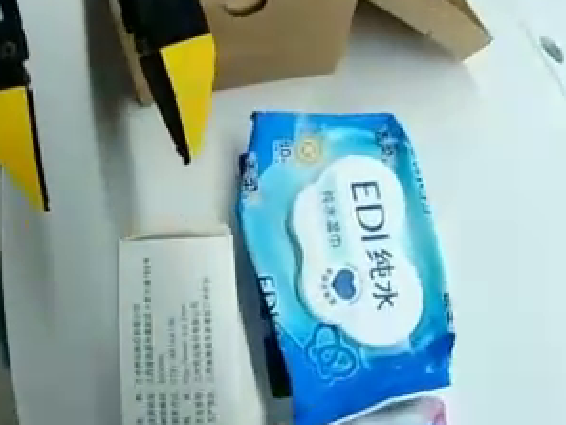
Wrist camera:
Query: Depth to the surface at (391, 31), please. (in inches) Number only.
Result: 13.5
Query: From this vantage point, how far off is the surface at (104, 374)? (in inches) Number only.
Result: 8.4
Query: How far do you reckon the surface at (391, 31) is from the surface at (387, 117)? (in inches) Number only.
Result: 5.6
